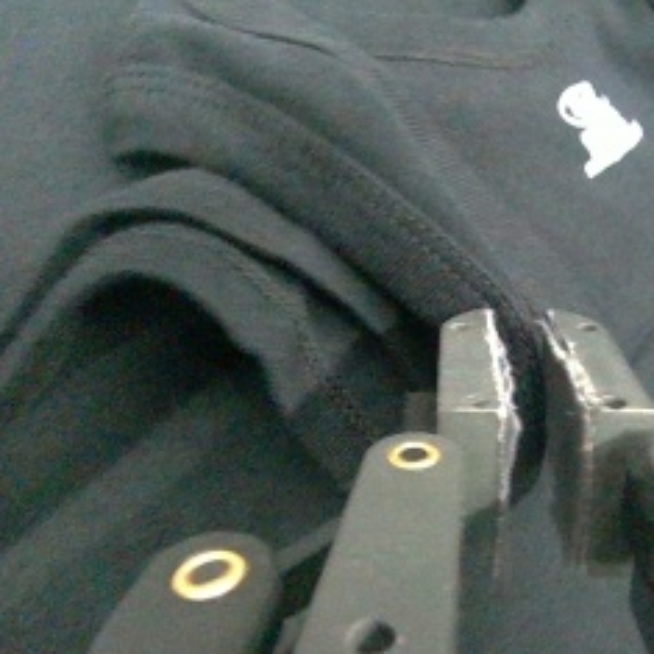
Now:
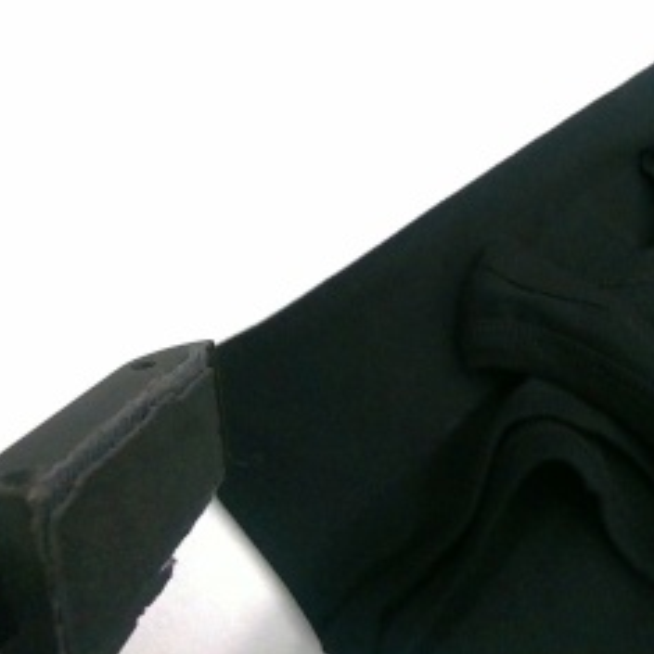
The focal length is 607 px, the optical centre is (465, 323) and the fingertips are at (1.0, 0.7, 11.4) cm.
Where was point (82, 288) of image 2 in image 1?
out of view
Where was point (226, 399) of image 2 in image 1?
out of view
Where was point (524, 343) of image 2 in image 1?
[188, 108]
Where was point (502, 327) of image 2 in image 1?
[157, 78]
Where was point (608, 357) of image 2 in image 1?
[317, 132]
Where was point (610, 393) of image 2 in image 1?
[316, 195]
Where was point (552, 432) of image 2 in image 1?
[174, 240]
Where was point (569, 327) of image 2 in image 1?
[257, 77]
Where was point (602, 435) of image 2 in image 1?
[291, 264]
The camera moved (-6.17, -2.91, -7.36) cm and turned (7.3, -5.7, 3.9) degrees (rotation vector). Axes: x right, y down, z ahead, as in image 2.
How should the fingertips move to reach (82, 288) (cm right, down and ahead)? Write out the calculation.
Same point in image 1: out of view, so can't triangulate
Estimated depth: about 19.6 cm
Right of the camera: about -12.5 cm
Down from the camera: about -1.2 cm
From the fingertips = (right, down, depth) - fingertips = (-12.5, -1.2, 19.6) - (1.0, 0.7, 11.4) = (-13.5, -1.9, 8.2) cm
If I closed now, would that point be between the fingertips? no
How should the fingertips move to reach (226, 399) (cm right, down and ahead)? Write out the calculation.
Same point in image 1: out of view, so can't triangulate
Estimated depth: about 18.6 cm
Right of the camera = (x - centre x) * depth / focal length = (226 - 465) * 18.6 / 607 = -7.3 cm
Down from the camera = (y - centre y) * depth / focal length = (399 - 323) * 18.6 / 607 = 2.3 cm
From the fingertips = (right, down, depth) - fingertips = (-7.3, 2.3, 18.6) - (1.0, 0.7, 11.4) = (-8.3, 1.6, 7.2) cm
If I closed now, would that point be between the fingertips? no
